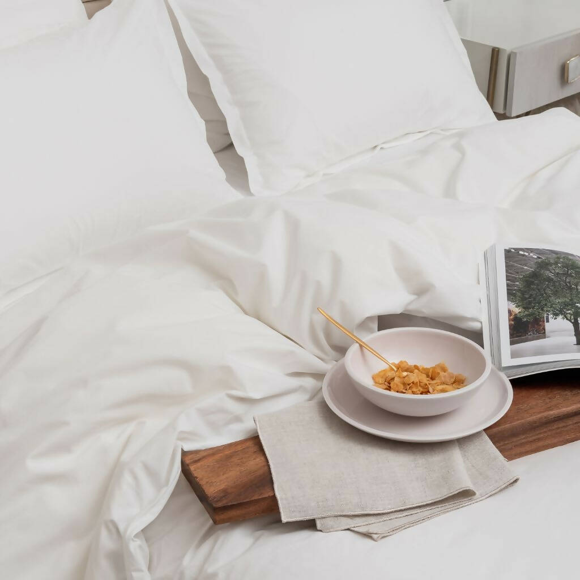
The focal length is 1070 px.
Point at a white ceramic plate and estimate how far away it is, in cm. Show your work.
Location: (416, 426)
Edges: (328, 404), (503, 414)
Apparent span = √((503 − 328)² + (414 − 404)²) = 175 px
True span ≈ 19.7 cm
Depth = focal length × true span ÷ apparent span = 1070 × 19.7 ÷ 175 = 120.5 cm
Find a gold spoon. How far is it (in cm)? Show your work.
Location: (357, 339)
Edges: (318, 309), (396, 369)
Apparent span = √((396 − 318)² + (369 − 309)²) = 98 px
True span ≈ 11.5 cm
Depth = focal length × true span ÷ apparent span = 1070 × 11.5 ÷ 98 = 125.6 cm
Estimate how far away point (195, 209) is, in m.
1.656
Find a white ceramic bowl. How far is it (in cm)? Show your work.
Location: (421, 355)
Edges: (345, 367), (490, 369)
Apparent span = √((490 − 345)² + (369 − 367)²) = 145 px
True span ≈ 16.9 cm
Depth = focal length × true span ÷ apparent span = 1070 × 16.9 ÷ 145 = 124.7 cm
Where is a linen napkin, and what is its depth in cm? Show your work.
Location: (372, 473)
Edges: (268, 459), (514, 482)
Apparent span = √((514 − 268)² + (482 − 459)²) = 247 px
True span ≈ 26.0 cm
Depth = focal length × true span ÷ apparent span = 1070 × 26.0 ÷ 247 = 112.6 cm
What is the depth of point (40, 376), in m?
1.235
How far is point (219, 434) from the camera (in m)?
1.212
